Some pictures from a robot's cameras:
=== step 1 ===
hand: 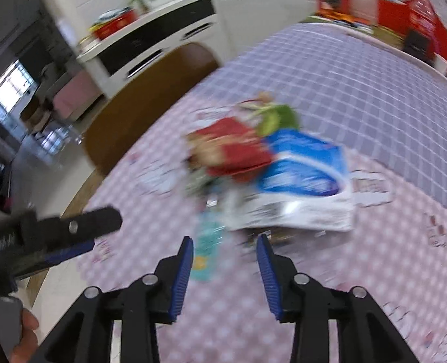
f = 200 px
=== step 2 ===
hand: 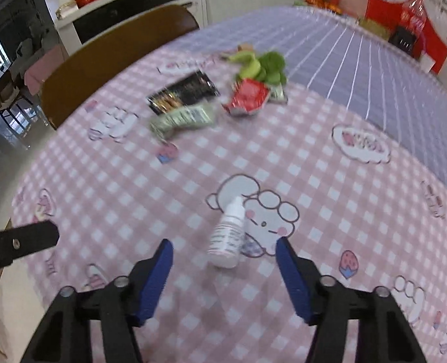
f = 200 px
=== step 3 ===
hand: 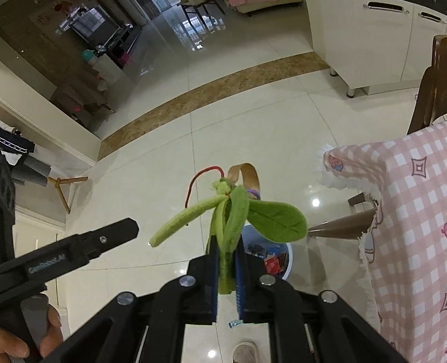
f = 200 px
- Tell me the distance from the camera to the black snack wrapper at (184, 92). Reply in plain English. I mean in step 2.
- 23cm or so.
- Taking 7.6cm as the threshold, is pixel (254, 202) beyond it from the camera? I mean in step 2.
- Yes.
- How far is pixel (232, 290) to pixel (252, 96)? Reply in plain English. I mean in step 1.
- About 34cm apart.
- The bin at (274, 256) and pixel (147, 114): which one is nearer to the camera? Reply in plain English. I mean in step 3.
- I'd say the bin at (274, 256).
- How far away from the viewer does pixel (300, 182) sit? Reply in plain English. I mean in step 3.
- Close to 90cm.
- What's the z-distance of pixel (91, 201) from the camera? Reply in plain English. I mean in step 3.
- The depth is 145cm.
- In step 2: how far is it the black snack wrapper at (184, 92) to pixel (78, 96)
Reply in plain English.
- That's roughly 24cm.
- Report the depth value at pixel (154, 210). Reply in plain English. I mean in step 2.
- It's roughly 17cm from the lens.
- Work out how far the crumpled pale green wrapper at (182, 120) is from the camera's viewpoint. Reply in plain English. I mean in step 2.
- Depth: 21cm.
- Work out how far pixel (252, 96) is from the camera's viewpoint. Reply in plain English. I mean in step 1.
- 37cm from the camera.
